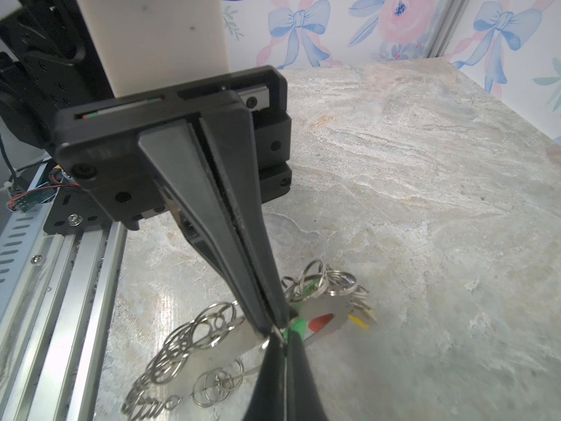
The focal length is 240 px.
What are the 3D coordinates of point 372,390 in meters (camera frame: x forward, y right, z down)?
(0.203, 0.080, 0.146)

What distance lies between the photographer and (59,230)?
28.0cm

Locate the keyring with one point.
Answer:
[228, 352]

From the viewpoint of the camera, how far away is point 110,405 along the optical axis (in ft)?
0.64

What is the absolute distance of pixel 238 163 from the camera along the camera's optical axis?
91 millimetres

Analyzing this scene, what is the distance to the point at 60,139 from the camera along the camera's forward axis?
0.09 metres

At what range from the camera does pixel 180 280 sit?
0.841 ft

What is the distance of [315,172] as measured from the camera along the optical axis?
1.168 ft

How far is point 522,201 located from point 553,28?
34.0cm

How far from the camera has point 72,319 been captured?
234 millimetres

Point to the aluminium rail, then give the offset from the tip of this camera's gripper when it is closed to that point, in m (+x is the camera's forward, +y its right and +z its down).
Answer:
(75,277), offset (0.164, -0.220, 0.017)

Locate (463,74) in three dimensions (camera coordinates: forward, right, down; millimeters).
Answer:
(553, 435, -301)

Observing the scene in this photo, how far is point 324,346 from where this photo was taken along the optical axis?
22.2 cm

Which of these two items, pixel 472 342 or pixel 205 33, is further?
pixel 472 342

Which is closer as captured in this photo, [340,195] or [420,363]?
[420,363]

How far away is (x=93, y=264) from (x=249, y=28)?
1.713 ft

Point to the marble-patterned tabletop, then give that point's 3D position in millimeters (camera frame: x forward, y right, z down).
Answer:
[439, 218], at (309, 211, 10)

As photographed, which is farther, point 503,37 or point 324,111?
point 503,37

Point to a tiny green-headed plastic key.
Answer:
(296, 325)

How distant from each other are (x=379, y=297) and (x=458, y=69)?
24.44 inches

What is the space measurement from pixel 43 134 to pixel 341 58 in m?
0.62
